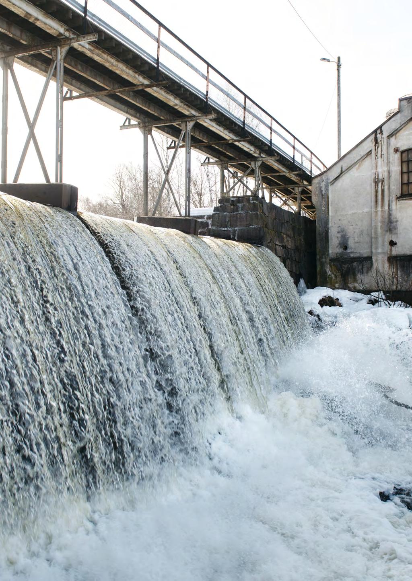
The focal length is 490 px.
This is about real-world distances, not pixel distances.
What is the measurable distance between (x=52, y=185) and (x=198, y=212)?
6385 mm

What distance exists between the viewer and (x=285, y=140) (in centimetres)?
1658

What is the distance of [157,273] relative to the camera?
16.9ft

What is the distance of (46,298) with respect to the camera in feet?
11.8

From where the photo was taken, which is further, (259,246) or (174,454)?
(259,246)

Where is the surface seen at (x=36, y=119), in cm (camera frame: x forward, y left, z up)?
(805, 280, 282)

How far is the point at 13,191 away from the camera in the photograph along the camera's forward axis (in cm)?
502

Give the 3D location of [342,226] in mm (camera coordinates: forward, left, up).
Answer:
(11938, -3339, 1554)

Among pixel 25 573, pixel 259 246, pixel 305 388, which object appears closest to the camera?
pixel 25 573

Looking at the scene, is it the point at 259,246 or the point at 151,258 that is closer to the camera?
the point at 151,258

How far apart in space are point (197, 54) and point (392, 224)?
5.82 metres

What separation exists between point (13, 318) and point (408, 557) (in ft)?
9.71

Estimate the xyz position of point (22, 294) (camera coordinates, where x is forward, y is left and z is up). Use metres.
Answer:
(3.39, 1.27, -0.03)

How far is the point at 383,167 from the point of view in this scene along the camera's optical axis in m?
11.3

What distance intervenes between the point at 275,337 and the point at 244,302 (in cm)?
88

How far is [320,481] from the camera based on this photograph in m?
4.11

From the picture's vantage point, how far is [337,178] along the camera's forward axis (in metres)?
12.0

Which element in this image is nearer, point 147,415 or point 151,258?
point 147,415

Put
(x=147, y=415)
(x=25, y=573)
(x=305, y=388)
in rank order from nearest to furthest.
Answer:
1. (x=25, y=573)
2. (x=147, y=415)
3. (x=305, y=388)

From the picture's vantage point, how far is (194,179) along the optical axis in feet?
105

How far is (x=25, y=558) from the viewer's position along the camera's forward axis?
269cm

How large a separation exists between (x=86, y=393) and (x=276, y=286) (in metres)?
5.45

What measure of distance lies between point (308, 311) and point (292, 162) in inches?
338
